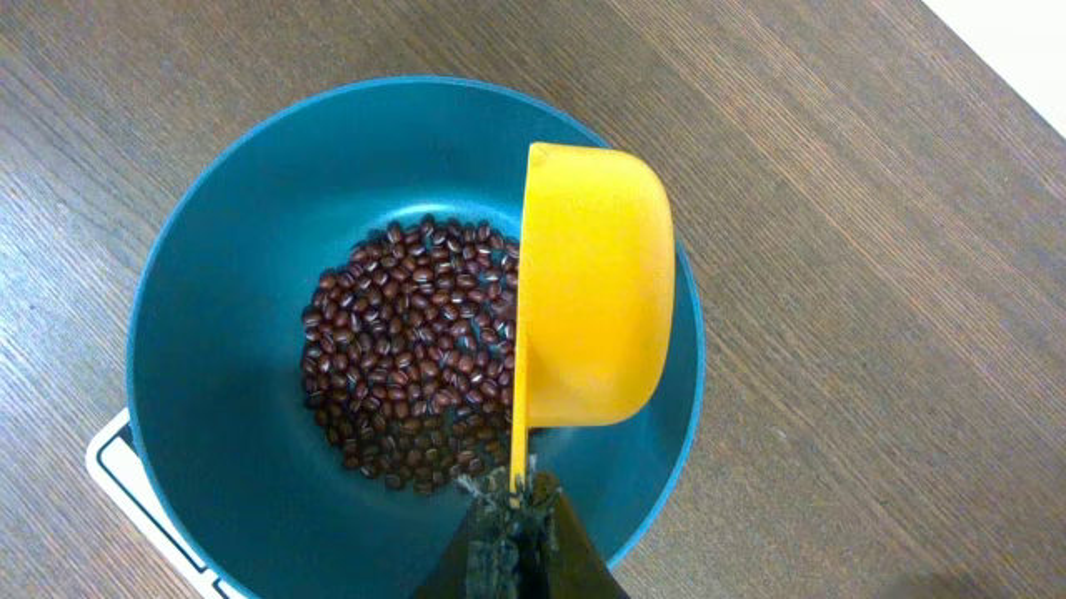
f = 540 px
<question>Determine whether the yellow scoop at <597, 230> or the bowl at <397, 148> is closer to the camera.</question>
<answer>yellow scoop</answer>
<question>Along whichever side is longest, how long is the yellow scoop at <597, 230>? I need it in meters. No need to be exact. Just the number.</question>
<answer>0.06</answer>
